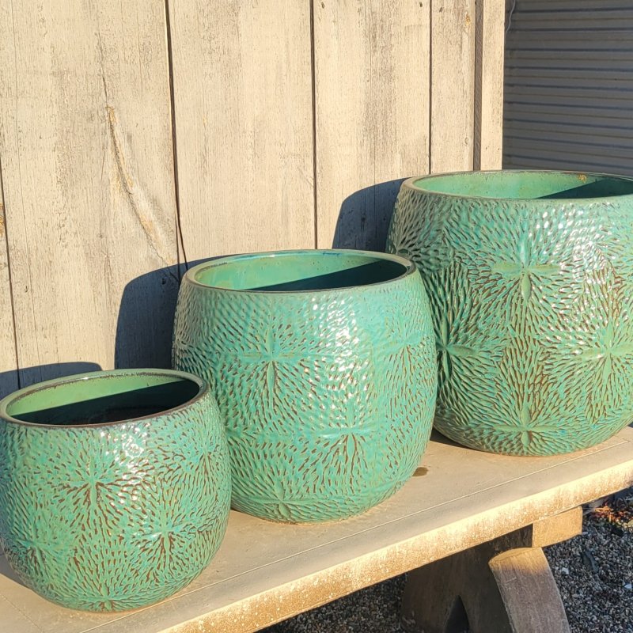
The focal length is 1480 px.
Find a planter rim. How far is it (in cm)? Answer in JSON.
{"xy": [300, 252], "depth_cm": 195.7}
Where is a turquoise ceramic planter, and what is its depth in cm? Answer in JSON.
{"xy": [313, 374], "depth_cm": 173.2}
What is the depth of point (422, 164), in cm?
221.3
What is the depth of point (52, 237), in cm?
185.6
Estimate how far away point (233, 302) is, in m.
1.75
